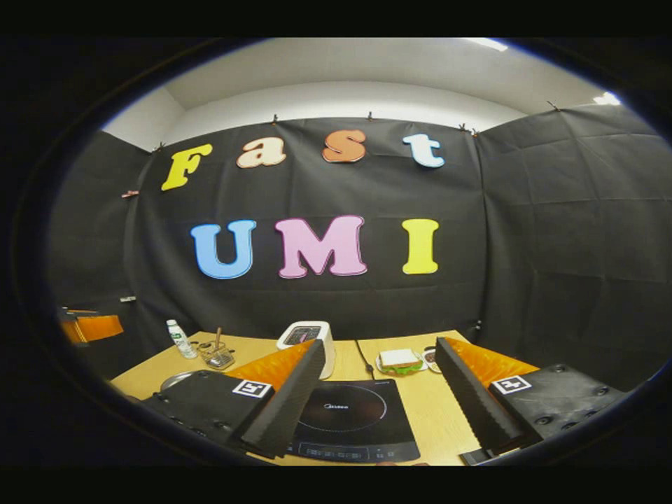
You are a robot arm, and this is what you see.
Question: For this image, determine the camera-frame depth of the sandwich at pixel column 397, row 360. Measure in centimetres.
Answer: 50.9 centimetres

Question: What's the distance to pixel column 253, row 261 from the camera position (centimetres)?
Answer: 87.5 centimetres

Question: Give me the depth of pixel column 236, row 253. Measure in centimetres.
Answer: 88.2 centimetres

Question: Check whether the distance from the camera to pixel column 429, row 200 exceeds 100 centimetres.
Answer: no

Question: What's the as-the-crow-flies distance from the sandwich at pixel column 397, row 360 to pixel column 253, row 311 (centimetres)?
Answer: 67.1 centimetres

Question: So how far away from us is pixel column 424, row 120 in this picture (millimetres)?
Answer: 844 millimetres

